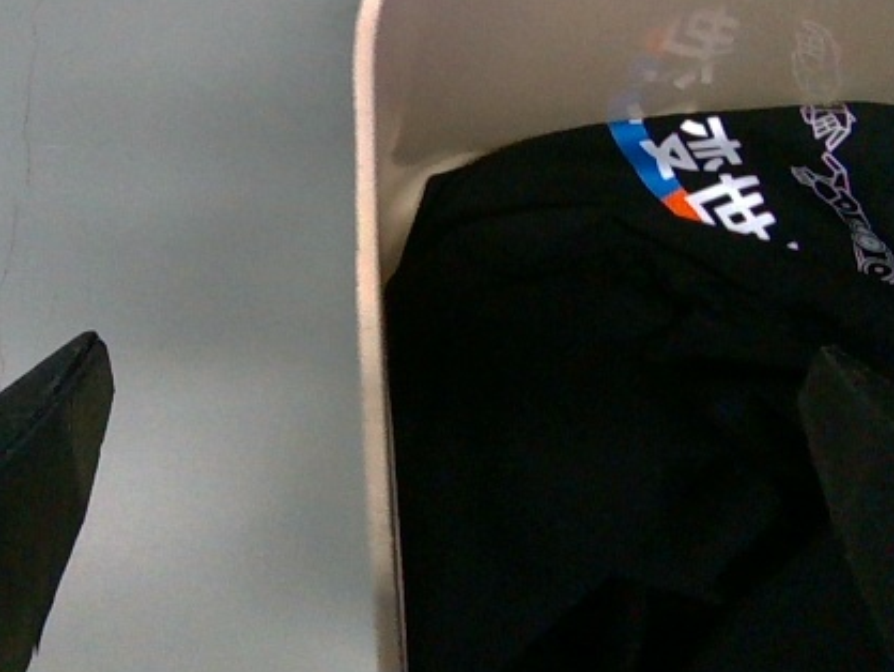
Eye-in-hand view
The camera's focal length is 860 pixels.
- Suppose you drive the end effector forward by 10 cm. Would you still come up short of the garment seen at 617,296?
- yes
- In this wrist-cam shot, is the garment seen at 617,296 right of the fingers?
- yes
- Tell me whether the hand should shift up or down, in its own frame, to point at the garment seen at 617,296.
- down
